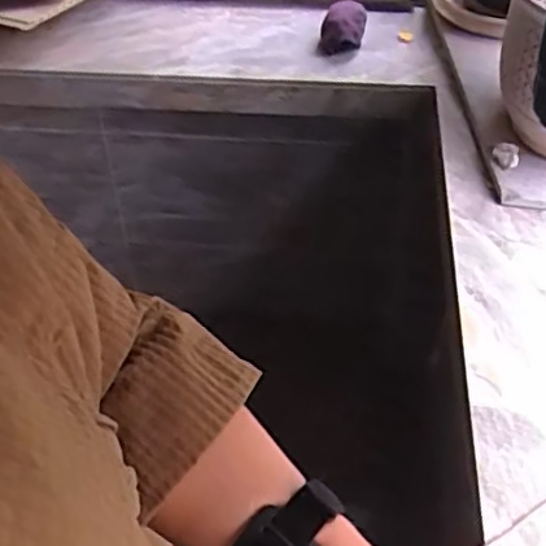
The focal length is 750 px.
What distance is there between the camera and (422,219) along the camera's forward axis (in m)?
1.413

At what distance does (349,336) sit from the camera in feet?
5.533

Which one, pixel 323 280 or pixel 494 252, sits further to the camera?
pixel 323 280

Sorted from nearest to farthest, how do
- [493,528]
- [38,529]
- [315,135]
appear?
[38,529] → [493,528] → [315,135]

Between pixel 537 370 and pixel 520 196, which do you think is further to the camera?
pixel 520 196

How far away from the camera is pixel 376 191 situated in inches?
56.19

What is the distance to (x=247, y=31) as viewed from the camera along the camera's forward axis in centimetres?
125.6

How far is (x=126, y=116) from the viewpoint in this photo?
4.478 feet

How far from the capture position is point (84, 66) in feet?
4.190

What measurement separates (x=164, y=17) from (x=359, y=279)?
0.673 meters

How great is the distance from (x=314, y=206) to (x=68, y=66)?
1.794ft

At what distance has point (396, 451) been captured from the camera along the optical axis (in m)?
1.720

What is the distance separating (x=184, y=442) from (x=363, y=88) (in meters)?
0.888

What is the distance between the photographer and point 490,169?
99.7cm

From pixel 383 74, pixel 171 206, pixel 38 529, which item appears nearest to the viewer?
pixel 38 529

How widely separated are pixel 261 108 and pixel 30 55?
1.429 ft

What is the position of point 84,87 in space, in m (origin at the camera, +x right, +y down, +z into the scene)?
(-0.317, -0.313, 1.252)

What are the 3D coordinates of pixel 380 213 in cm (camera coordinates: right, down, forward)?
(21.2, -11.8, 146.5)

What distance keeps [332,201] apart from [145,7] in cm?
51.2

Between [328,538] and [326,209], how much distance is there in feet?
3.832

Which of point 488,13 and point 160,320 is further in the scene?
point 488,13

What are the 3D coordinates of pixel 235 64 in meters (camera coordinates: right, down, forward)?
(-0.061, -0.337, 1.193)

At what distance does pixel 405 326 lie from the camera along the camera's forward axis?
5.268ft
